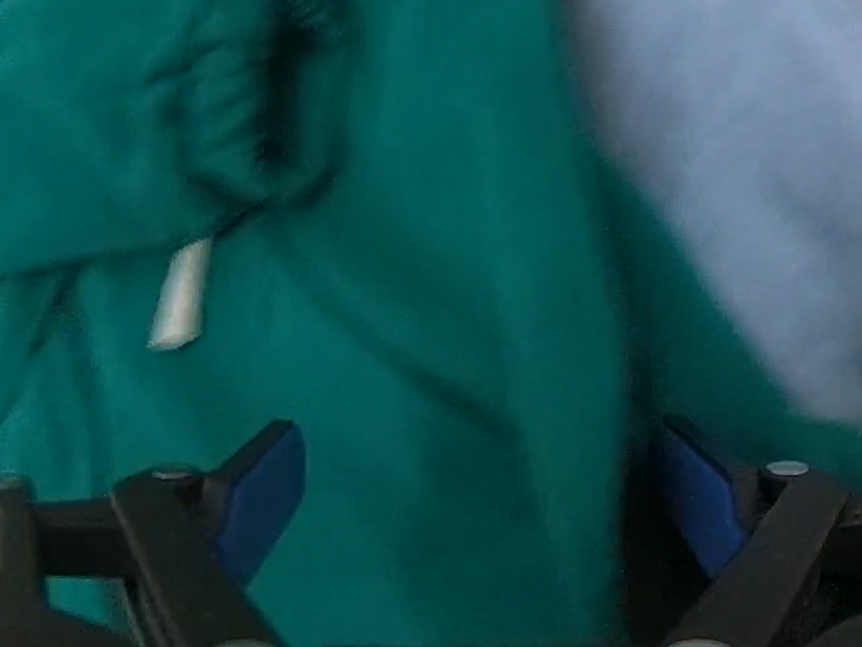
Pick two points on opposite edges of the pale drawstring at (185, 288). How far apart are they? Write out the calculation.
True size ≈ 4.1 cm
Edges: (170, 350), (198, 240)
Apparent size = √((198 - 170)² + (350 - 240)²) = 114 px
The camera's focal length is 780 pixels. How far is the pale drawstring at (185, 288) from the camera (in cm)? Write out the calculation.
Distance from the camera = focal length · true size / apparent size = 780 · 4.1 / 114 = 28.1 cm
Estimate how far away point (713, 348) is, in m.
0.170
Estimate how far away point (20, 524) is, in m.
0.071
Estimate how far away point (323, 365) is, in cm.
22.3
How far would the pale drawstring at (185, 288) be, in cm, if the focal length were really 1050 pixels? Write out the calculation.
Distance from the camera = focal length · true size / apparent size = 1050 · 4.1 / 114 = 37.8 cm
